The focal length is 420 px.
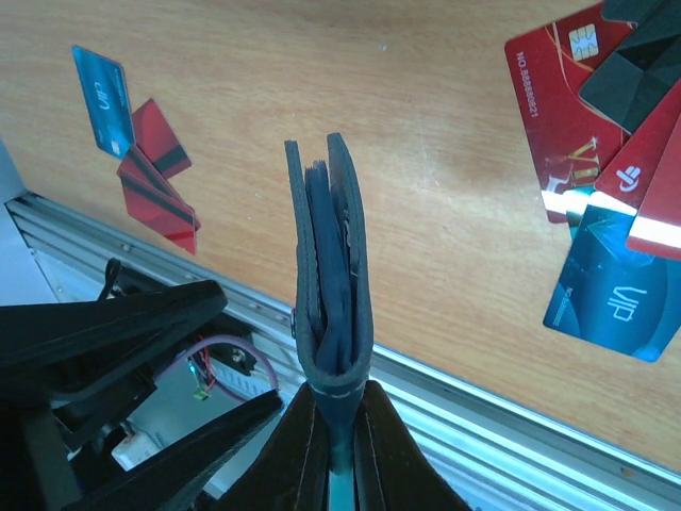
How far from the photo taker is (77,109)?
35.1cm

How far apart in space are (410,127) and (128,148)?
9.77 inches

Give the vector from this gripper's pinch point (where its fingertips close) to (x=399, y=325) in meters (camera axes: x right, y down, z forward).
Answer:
(0.042, 0.017, 0.195)

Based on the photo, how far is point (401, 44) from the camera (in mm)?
190

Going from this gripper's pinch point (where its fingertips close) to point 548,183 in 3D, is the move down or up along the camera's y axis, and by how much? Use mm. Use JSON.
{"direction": "up", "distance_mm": 65}

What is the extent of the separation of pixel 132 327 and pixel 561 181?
0.592ft

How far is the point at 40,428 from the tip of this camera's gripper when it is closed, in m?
0.11

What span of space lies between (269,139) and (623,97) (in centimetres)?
18.4

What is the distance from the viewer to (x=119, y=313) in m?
0.12

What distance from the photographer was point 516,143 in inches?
7.38

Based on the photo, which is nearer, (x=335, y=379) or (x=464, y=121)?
(x=335, y=379)

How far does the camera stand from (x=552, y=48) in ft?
0.53

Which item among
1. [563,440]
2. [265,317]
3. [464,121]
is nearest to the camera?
[464,121]

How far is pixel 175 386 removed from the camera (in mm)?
588

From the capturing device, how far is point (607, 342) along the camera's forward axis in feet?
0.71

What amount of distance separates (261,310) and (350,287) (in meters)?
0.31

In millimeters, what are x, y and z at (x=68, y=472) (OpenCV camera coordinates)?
(-92, 75, 141)

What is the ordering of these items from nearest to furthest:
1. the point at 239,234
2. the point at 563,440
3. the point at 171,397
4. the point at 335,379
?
1. the point at 335,379
2. the point at 563,440
3. the point at 239,234
4. the point at 171,397

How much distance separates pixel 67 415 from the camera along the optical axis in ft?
1.06

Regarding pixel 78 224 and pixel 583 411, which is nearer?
pixel 583 411

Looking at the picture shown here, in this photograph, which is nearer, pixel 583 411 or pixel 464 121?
pixel 464 121

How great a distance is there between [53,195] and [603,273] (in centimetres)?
52.5

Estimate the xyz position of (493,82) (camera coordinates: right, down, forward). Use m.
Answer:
(0.067, -0.073, 0.179)

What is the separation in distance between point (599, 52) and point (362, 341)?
0.15 metres

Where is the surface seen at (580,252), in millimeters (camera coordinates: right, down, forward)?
(115, 0, 197)

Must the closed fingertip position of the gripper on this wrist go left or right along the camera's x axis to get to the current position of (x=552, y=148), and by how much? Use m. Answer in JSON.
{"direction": "right", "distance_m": 0.093}

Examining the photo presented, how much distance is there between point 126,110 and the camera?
317 millimetres
